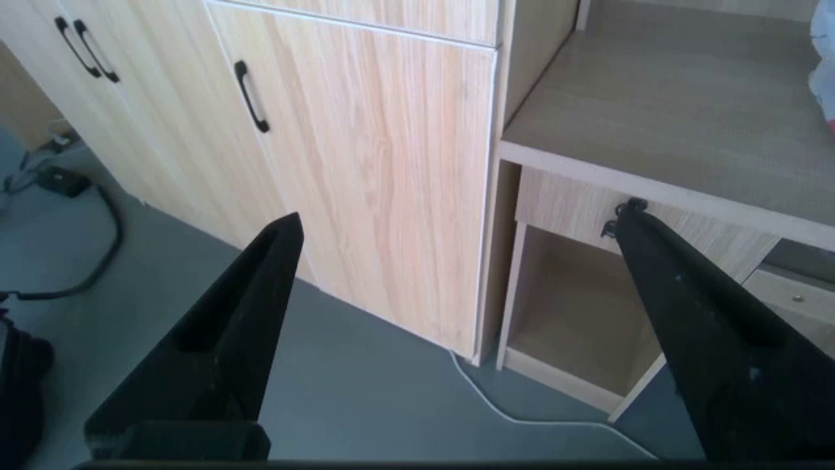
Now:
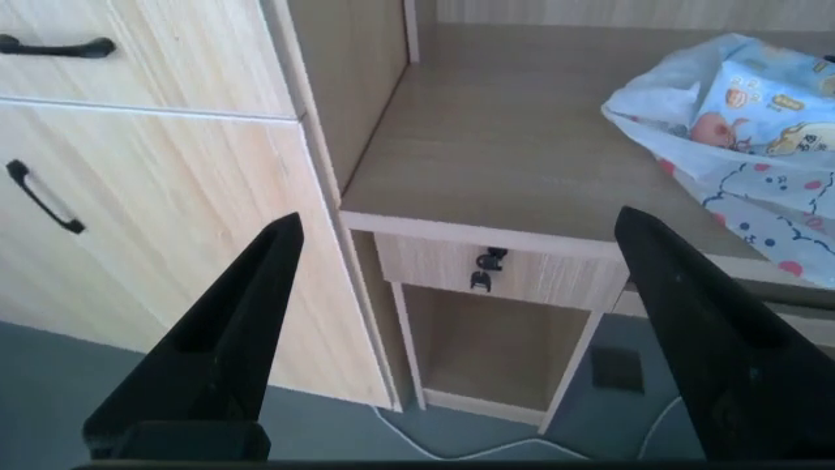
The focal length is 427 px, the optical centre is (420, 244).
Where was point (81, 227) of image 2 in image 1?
[267, 128]
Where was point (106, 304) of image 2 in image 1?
[255, 206]
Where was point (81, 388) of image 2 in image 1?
[210, 279]
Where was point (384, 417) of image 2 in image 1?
[461, 367]
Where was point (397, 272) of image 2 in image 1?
[529, 212]
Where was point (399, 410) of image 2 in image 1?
[477, 364]
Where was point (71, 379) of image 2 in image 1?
[203, 270]
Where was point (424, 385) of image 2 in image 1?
[508, 343]
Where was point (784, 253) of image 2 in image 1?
out of view
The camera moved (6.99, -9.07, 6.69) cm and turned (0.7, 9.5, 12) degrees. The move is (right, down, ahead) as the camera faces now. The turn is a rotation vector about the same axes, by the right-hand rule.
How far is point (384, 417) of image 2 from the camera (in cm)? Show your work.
In image 1: (461, 367)
Lens distortion: small
With the camera's turn undone = (461, 367) rotated by (-0.7, -9.5, -12) degrees = (416, 368)
Shift in y = 368 - 417 = -49 px
Pixels from centre = 368 - 244 = 124 px
Depth = (focal length * move down - pixels from centre * move ahead) / shift = (427 * (-9.07) - 124 * 6.69) / (-49) = (-3872.89 - 829.56) / (-49) = -4702.45 / (-49) = 96.0 cm
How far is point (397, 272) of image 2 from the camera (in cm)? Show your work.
In image 1: (529, 212)
Lens distortion: small
With the camera's turn undone = (529, 212) rotated by (-0.7, -9.5, -12) degrees = (448, 204)
Shift in y = 204 - 272 = -68 px
Pixels from centre = 204 - 244 = -40 px
Depth = (focal length * move down - pixels from centre * move ahead) / shift = (427 * (-9.07) - (-40) * 6.69) / (-68) = (-3872.89 - (-267.6)) / (-68) = -3605.29 / (-68) = 53.0 cm
